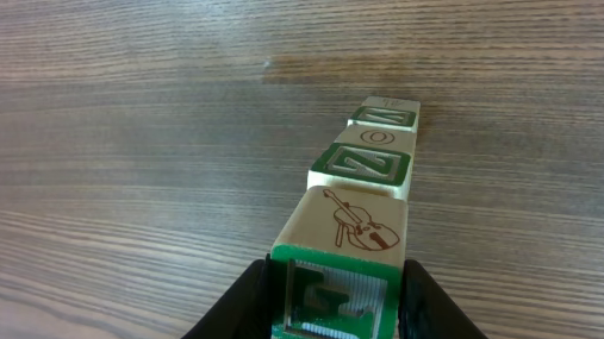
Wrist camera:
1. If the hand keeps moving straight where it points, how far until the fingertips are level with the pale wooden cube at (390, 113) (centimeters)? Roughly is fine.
11 centimeters.
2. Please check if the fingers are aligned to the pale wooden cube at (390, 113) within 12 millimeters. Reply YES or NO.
NO.
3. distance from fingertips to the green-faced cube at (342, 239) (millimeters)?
12 millimeters.
